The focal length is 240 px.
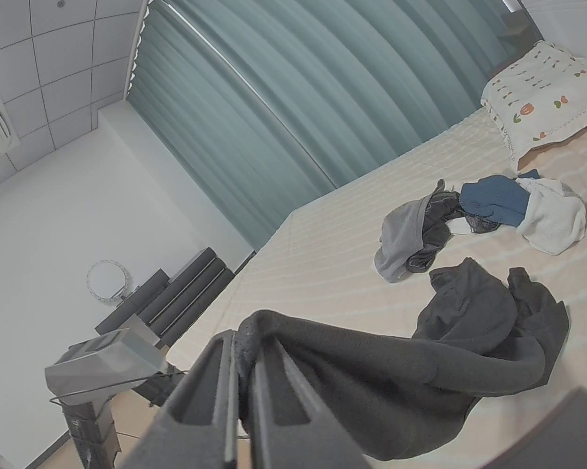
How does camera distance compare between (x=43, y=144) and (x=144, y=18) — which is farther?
(x=43, y=144)

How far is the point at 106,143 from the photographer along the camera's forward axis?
256.1cm

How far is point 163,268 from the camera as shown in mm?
2786

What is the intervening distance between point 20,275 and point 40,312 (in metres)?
0.51

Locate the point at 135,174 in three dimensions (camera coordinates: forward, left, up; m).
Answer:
(2.735, 2.103, 0.787)

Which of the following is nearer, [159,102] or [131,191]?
[159,102]

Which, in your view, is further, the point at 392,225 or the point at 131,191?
the point at 131,191

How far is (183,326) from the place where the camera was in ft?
8.27

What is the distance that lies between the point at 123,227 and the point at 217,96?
2.00 meters

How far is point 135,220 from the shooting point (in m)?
2.67

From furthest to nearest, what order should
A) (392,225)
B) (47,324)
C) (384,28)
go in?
(47,324), (384,28), (392,225)

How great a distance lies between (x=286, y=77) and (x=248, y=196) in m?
1.40

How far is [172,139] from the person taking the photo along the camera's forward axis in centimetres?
266.4

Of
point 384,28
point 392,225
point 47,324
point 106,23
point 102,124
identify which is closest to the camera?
point 392,225

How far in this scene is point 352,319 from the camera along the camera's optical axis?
643 mm

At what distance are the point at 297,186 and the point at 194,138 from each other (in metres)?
1.33

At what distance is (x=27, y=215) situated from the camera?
5.966ft

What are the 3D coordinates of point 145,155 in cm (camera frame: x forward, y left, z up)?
(261.1, 185.8, 99.6)

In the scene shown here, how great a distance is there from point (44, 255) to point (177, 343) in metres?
2.36

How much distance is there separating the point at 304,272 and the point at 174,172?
8.410ft

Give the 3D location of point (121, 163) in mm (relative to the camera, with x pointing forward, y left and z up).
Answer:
(2650, 2305, 938)

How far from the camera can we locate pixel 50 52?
1.04 meters

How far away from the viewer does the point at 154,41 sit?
5.735 feet
